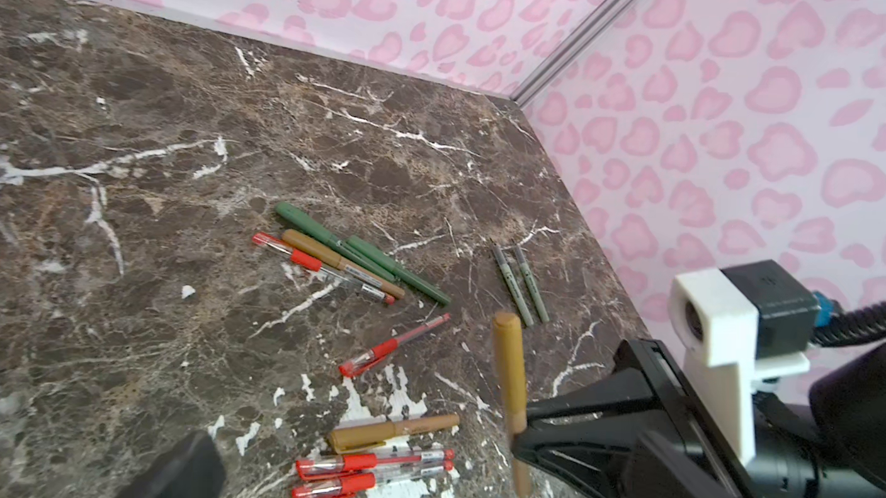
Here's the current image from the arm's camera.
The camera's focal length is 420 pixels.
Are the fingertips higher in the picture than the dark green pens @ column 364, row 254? No.
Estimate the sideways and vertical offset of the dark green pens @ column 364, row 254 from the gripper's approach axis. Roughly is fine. Left by 0.06 metres / down by 0.15 metres.
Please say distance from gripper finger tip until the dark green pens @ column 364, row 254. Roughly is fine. Roughly 0.35 metres.
